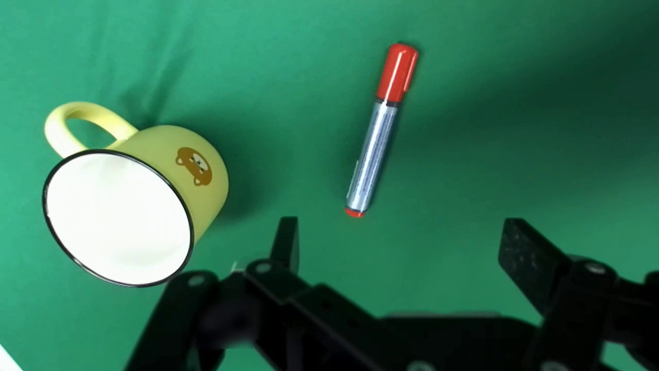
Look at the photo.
Q: Checking: how far is the surface at (514, 335) from my camera right now?
A) 0.02 m B) 0.01 m C) 0.04 m D) 0.09 m
A: D) 0.09 m
Q: Taking 0.16 m as the threshold, is the surface at (307, 307) beyond it from the camera?
A) Yes B) No
A: B) No
Q: Is the surface at (22, 156) further back in the scene than the surface at (519, 284)?
A) No B) Yes
A: B) Yes
